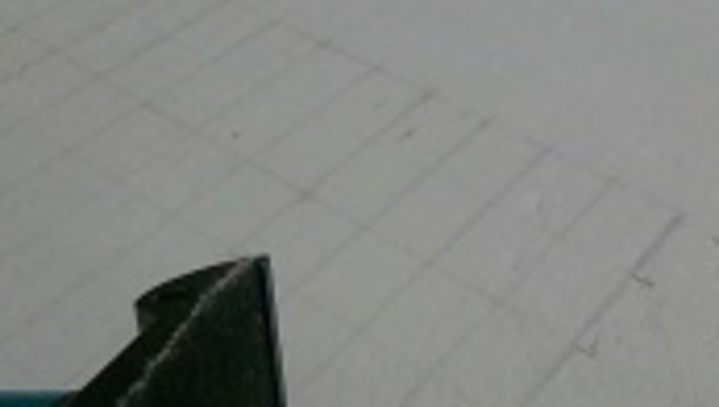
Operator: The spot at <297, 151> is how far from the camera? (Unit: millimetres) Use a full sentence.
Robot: From the lens, the spot at <297, 151> is about 239 millimetres away.
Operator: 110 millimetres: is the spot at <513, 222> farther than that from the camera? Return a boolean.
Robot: true
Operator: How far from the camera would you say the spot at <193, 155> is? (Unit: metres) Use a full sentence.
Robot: In this image, the depth of the spot at <193, 155> is roughly 0.241 metres.
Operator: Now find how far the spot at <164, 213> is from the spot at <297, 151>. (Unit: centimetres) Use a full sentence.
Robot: The distance separating the spot at <297, 151> and the spot at <164, 213> is roughly 3.6 centimetres.
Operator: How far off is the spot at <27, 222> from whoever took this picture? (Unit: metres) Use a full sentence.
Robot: The depth of the spot at <27, 222> is 0.230 metres.
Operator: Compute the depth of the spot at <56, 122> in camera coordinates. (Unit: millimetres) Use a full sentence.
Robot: The z-distance from the camera to the spot at <56, 122> is 257 millimetres.
